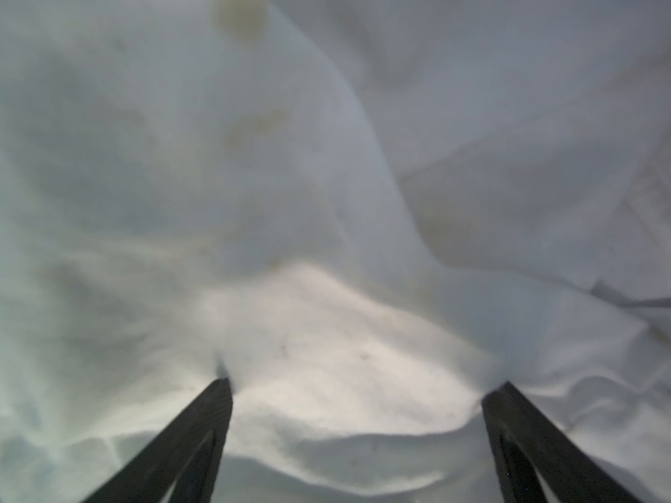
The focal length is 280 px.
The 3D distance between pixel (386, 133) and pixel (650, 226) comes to 7 cm.
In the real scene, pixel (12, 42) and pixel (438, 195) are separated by 10 cm, point to point.
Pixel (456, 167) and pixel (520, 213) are 2 cm apart.
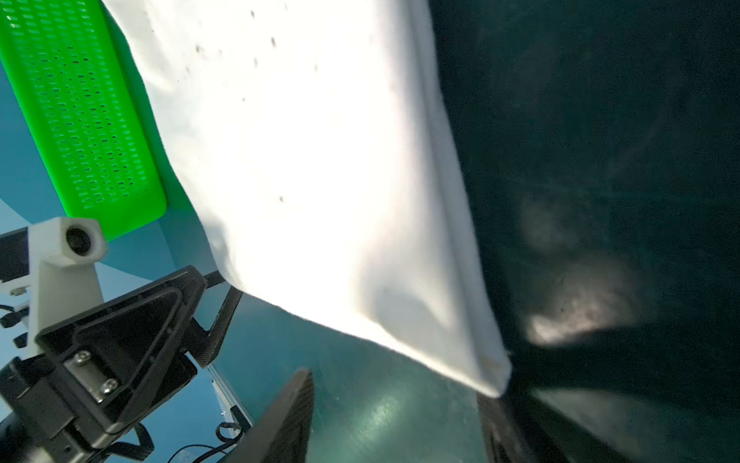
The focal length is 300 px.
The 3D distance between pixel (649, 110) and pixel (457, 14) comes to 4 cm.
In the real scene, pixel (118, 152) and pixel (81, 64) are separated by 10 cm, point to point.
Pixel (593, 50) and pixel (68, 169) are 51 cm apart.
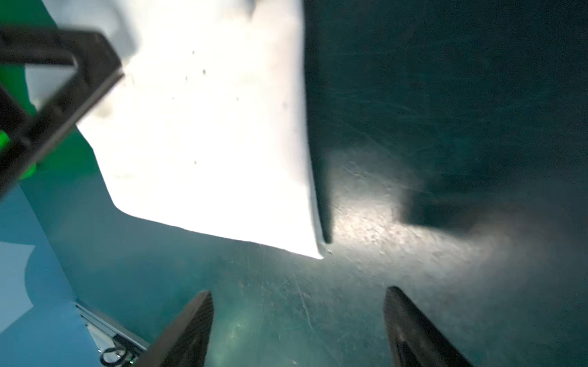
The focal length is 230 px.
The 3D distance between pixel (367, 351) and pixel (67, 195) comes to 43 cm.
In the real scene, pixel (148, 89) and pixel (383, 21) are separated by 14 cm, point to point.
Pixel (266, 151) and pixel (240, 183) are 3 cm apart.
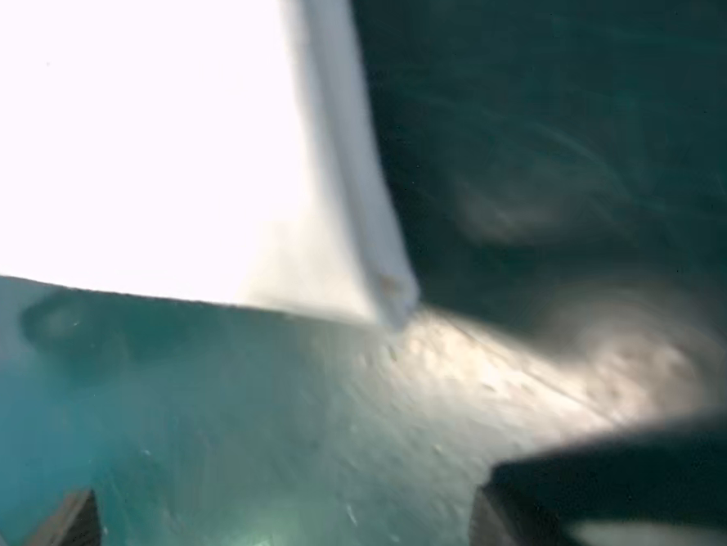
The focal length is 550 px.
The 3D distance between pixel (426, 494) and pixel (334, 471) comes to 2 cm.
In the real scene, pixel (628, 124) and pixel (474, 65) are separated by 2 cm, point to point.
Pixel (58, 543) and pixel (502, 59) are 9 cm apart.
